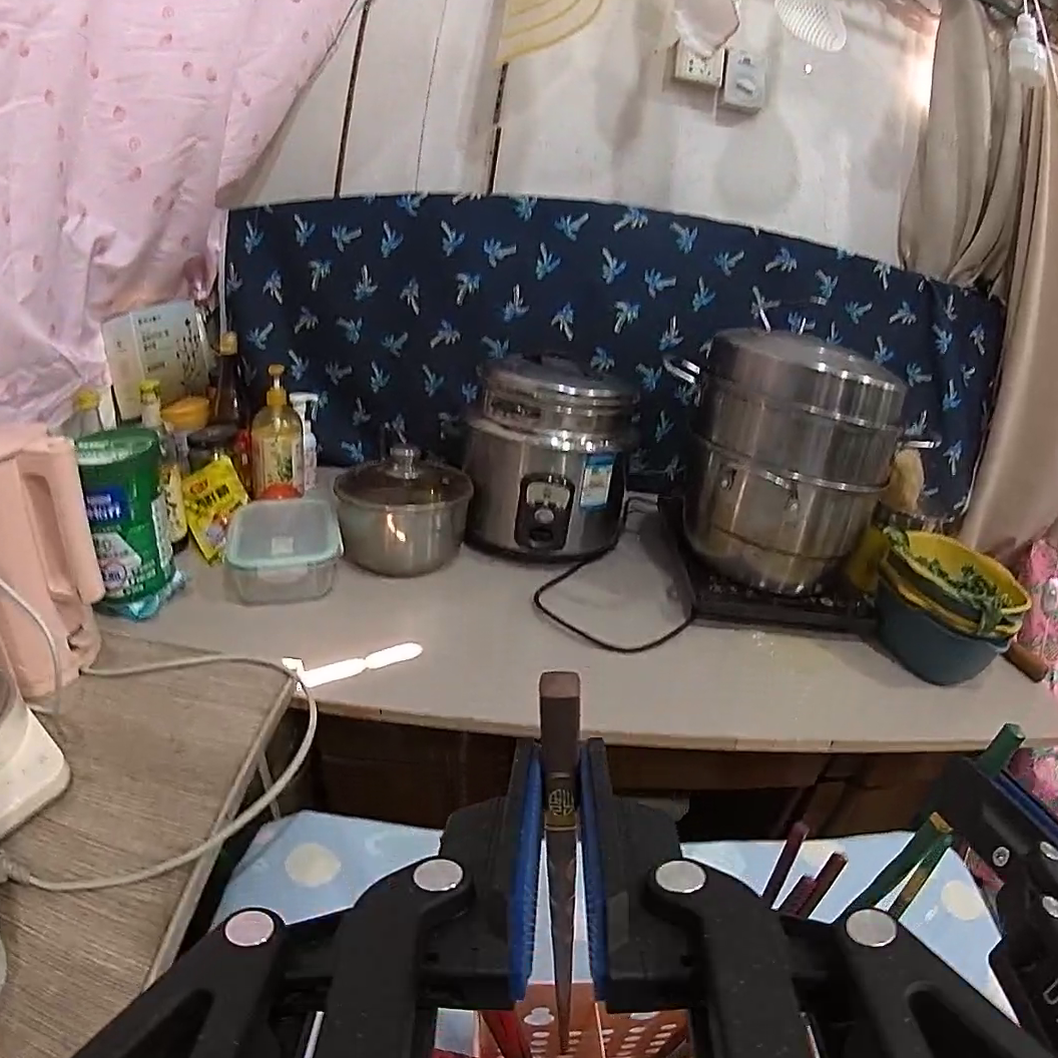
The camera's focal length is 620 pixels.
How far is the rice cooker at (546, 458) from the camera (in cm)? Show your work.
Real size ≈ 22.3 cm
Opposite edges: (465, 450), (625, 467)
Apparent size = sqrt((625 - 465)^2 + (467 - 450)^2) = 161 px
Depth = focal length * real size / apparent size = 620 * 22.3 / 161 = 85.9 cm
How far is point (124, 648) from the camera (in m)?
0.540
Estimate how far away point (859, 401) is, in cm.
65.4
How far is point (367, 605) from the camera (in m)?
0.732
